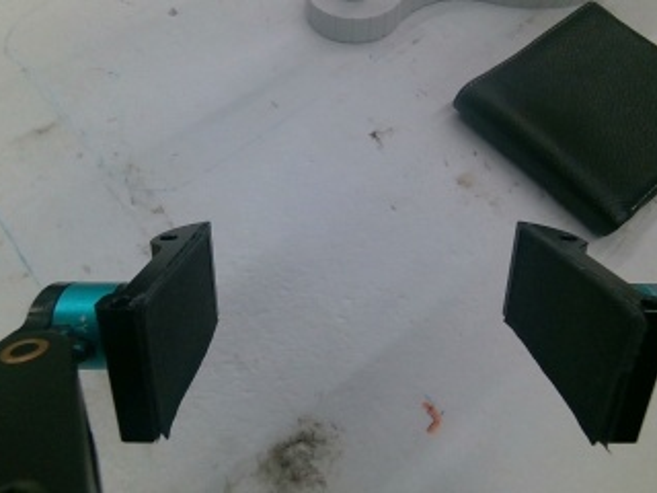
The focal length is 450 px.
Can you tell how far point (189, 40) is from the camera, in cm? I'd estimate 25.9 cm.
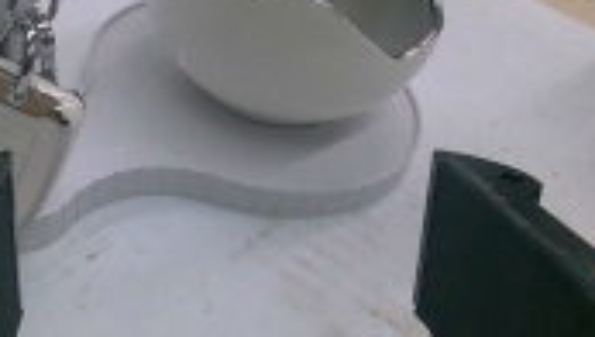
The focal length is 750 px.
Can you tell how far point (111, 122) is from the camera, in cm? I'd estimate 32.2 cm.
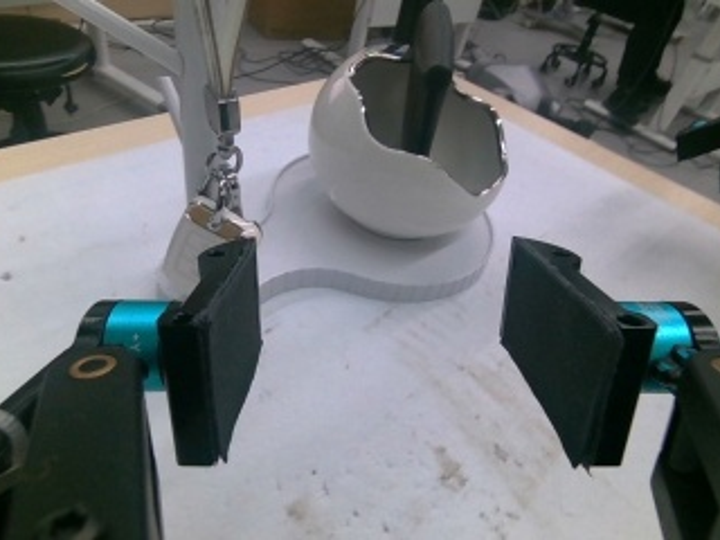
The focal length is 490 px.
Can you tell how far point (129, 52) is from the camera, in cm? I'd estimate 202.3 cm.
